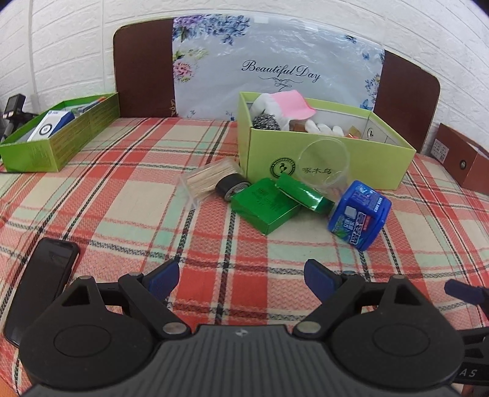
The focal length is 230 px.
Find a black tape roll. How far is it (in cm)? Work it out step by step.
Position in the image: (232, 188)
Endpoints: (219, 195), (243, 176)
Apparent size = sqrt((243 - 219)^2 + (195 - 176)^2) = 31 px
Physical size ≈ 3.8 cm
Depth = focal length * physical size / apparent size = 230 * 3.8 / 31 = 28.2 cm
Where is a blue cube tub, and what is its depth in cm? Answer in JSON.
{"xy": [359, 215], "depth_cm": 21.7}
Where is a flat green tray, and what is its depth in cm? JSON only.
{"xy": [58, 137], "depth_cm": 29.0}
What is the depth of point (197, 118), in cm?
51.2
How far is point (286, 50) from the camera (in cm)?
39.0
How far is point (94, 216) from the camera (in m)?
0.24
